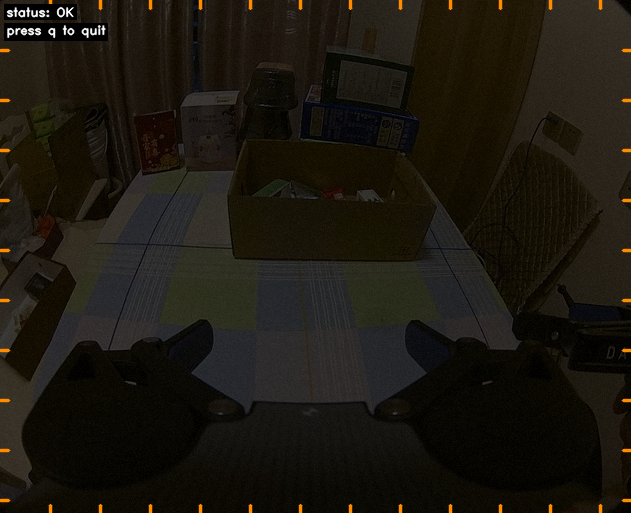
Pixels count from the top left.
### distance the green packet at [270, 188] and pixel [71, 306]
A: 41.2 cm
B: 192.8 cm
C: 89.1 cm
A

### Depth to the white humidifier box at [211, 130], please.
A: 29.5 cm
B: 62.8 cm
B

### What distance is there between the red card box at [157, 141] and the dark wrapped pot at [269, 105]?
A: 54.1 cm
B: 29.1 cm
B

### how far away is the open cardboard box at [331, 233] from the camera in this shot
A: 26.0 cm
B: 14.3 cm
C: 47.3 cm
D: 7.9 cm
C

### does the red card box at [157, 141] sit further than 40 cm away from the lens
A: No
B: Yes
B

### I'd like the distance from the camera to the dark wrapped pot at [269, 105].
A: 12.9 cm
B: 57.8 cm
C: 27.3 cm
B

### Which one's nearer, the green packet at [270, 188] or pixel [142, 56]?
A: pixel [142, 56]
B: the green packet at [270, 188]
B

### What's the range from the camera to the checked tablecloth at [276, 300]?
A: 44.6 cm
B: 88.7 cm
A

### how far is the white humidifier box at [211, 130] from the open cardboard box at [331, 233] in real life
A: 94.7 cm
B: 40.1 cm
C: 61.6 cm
B

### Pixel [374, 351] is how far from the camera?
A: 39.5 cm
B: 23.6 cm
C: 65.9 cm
A

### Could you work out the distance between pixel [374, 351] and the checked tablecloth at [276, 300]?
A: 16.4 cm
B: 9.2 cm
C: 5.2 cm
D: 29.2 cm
A

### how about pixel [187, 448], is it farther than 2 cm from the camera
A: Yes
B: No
A

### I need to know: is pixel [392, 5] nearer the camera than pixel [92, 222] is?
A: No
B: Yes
B

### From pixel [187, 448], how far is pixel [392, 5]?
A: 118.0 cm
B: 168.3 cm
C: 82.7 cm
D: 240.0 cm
A

